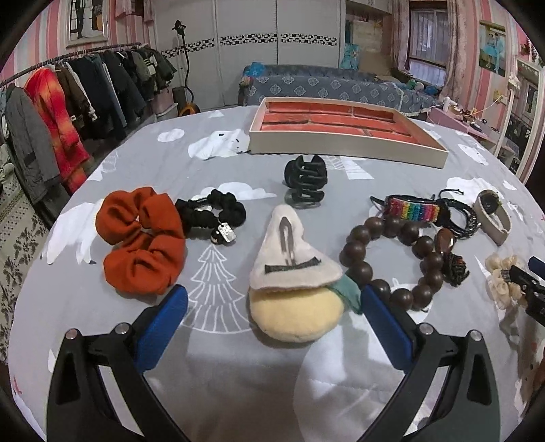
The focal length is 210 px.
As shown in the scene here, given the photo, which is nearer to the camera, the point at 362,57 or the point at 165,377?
the point at 165,377

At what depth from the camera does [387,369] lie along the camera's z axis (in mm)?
95

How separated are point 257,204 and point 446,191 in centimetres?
26.6

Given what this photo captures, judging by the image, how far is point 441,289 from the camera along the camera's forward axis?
129 mm

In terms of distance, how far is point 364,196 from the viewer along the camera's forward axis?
21.6 centimetres

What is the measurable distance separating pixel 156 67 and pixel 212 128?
7.372 ft

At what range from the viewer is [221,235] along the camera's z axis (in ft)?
0.56

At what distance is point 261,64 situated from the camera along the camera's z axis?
7.778 ft

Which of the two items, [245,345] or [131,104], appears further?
[131,104]

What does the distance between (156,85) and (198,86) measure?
4.502 ft

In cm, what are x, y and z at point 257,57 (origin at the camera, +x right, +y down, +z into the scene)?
(-24.5, -259.2, 252.3)

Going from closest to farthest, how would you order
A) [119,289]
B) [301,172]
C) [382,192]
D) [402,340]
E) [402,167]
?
[402,340], [119,289], [301,172], [382,192], [402,167]

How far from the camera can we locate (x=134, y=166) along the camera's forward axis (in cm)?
28.3

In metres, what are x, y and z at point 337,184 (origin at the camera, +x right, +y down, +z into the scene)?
(0.075, -0.045, 0.233)

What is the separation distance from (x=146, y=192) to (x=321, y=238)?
154 mm

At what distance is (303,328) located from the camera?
0.10 metres

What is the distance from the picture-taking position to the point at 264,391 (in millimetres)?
94
